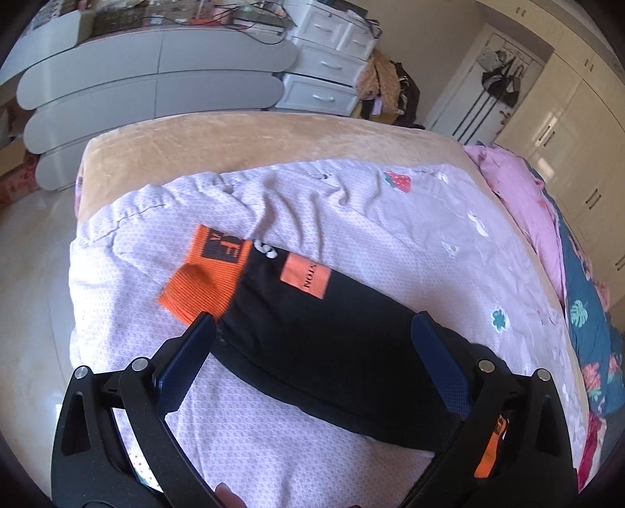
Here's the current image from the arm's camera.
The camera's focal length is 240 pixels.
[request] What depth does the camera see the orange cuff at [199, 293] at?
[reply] Around 16.3 cm.
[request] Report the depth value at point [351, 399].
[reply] Around 16.1 cm.
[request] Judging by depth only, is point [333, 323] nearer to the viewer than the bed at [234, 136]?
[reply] Yep.
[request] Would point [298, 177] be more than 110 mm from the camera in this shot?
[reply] Yep.
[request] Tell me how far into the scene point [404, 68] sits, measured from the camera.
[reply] I'd estimate 171.8 cm.
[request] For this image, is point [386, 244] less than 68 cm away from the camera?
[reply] Yep.
